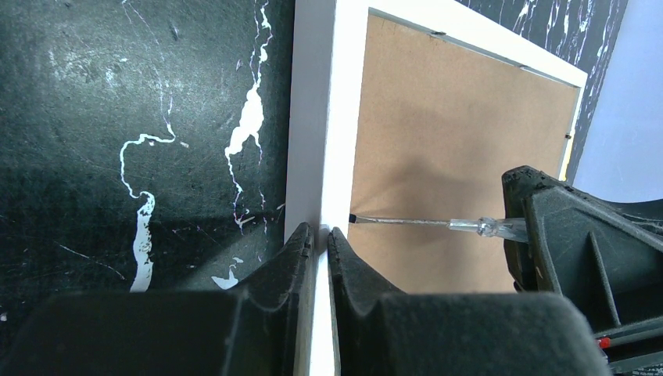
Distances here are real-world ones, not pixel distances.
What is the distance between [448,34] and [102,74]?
0.174 m

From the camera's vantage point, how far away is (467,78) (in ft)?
0.741

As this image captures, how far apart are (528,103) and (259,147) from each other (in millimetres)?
280

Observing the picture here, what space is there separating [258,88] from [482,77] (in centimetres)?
17.8

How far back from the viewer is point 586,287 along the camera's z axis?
0.528ft

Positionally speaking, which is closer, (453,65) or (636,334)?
(636,334)

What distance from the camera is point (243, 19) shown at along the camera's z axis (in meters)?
0.126

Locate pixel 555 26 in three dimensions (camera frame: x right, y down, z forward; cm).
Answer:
(25.4, -18.2, 36.8)

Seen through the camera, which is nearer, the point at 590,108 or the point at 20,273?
the point at 20,273

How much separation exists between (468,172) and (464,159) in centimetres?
1.6

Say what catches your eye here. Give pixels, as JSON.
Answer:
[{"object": "thin clear-handled metal screwdriver", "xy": [487, 227]}]

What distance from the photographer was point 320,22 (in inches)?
5.06

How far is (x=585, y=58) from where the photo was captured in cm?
48.5

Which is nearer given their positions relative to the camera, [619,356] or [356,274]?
[356,274]

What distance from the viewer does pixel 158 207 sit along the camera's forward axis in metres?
0.120

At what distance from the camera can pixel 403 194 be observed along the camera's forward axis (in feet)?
0.684

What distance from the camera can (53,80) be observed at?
93 mm

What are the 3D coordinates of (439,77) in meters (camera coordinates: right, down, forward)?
(0.070, -0.069, 0.205)
